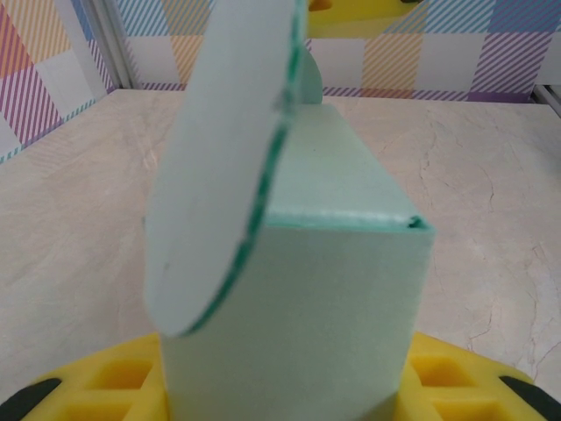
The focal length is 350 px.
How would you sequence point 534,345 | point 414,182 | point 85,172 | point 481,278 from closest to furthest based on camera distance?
point 534,345 → point 481,278 → point 414,182 → point 85,172

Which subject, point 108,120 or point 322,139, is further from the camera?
point 108,120

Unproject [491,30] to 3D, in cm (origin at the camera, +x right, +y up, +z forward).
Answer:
(31.9, 26.8, 50.3)

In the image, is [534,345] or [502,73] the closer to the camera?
[534,345]

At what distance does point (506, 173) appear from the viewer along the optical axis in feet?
1.183

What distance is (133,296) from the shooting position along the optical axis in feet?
0.881

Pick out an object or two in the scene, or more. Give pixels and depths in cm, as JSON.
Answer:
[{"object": "box", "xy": [302, 289], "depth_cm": 4.7}]

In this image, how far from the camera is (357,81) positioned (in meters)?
0.595

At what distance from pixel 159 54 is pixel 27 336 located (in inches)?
22.35

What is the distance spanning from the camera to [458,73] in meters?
0.549

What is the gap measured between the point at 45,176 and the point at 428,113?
1.668ft

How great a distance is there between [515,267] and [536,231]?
54mm

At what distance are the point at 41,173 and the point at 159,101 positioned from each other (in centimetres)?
22.9

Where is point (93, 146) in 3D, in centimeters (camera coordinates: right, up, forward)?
(-25.1, 9.0, 47.1)

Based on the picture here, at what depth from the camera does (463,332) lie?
228 millimetres

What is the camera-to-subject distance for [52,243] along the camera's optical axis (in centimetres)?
32.3

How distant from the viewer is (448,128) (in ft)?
1.456

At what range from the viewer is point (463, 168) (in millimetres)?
371
